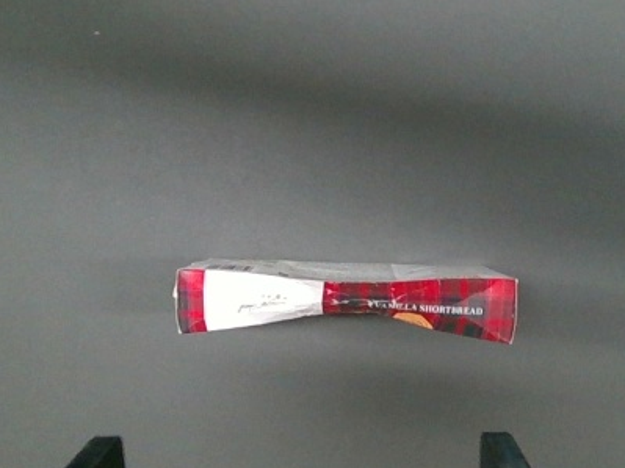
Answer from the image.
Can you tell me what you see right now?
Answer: I see a narrow red plaid and white box labelled as vanilla shortbread on a plain grey surface, with two dark gripper tips at the bottom of the view.
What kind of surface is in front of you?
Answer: A plain, dark grey surface
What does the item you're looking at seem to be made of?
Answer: It seems to be made of thin printed cardboard.
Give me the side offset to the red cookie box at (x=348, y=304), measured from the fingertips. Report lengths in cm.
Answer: 1.7 cm to the right
